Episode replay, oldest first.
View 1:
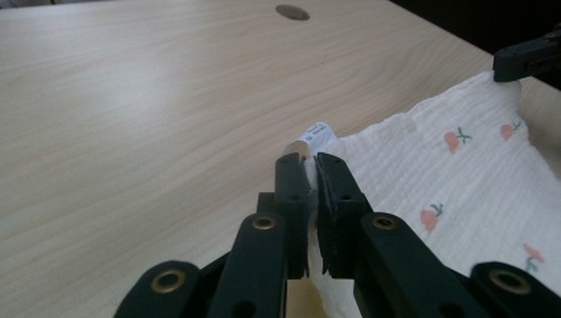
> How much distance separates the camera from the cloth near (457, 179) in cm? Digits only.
21.3
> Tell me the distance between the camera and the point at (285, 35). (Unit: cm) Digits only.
34.8
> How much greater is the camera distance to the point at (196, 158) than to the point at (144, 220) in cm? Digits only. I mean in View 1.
3.6
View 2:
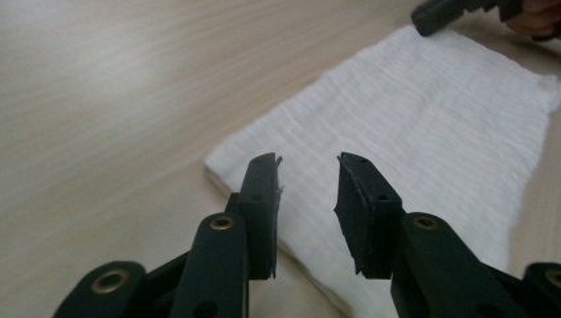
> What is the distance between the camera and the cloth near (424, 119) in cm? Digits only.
21.0
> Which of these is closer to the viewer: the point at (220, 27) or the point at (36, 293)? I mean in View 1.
point at (36, 293)
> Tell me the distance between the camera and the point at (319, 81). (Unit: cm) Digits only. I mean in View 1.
29.6
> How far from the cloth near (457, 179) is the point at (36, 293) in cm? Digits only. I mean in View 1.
25.9
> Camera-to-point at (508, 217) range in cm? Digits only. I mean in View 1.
21.3
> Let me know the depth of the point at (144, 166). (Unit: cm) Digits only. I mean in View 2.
15.2
